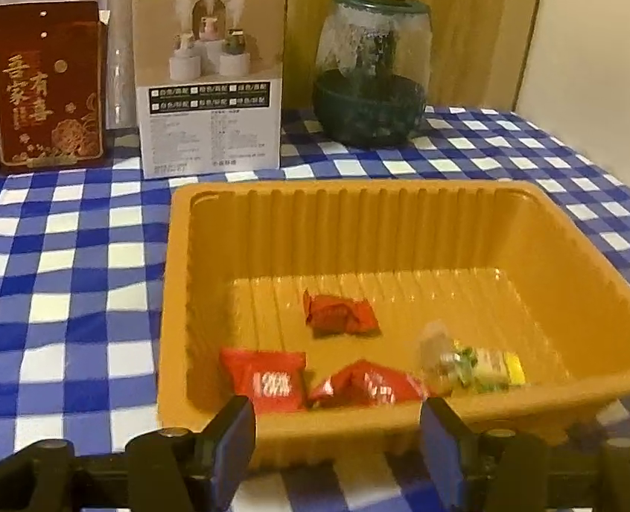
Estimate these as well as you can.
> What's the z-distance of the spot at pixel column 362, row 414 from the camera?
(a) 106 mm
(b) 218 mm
b
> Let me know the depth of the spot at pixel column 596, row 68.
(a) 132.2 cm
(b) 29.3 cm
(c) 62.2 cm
c
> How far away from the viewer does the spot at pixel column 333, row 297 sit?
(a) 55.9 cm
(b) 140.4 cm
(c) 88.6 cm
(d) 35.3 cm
d
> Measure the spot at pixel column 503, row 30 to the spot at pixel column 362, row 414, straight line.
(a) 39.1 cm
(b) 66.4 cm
b
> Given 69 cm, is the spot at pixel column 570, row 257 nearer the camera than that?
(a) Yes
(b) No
a
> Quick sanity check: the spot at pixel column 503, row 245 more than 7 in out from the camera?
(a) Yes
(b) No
a
